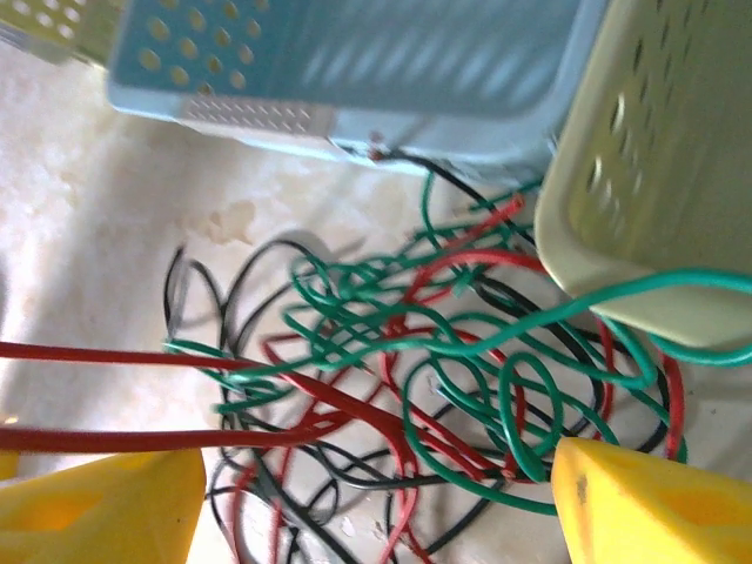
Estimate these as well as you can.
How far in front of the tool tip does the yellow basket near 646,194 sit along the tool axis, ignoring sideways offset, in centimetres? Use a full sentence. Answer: The along-axis distance from the fingertips to the yellow basket near 646,194 works out to 8.4 centimetres.
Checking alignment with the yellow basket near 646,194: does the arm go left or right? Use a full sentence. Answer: The yellow basket near 646,194 is positioned to the gripper's right.
